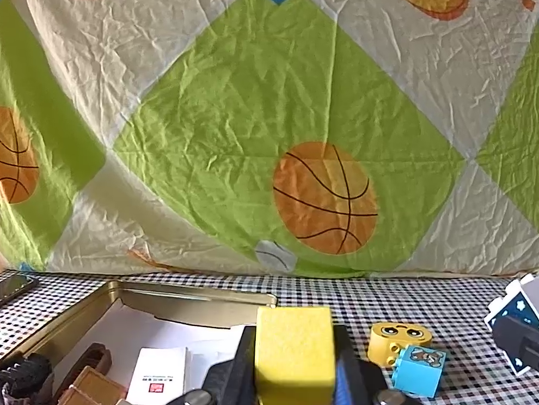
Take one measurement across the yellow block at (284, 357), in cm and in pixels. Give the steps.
Physical size ≈ 2.4 cm
Endpoints: (254, 358), (334, 357)
Size in the image = √((334 - 254)² + (358 - 357)²) = 80 px
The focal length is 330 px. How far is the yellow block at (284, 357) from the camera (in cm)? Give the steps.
Depth = focal length × physical size / size in the image = 330 × 2.4 / 80 = 9.9 cm
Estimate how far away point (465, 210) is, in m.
0.494
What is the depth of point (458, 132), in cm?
45.7
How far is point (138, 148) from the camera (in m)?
0.412
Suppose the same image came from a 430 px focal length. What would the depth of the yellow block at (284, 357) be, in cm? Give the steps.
Depth = focal length × physical size / size in the image = 430 × 2.4 / 80 = 12.9 cm
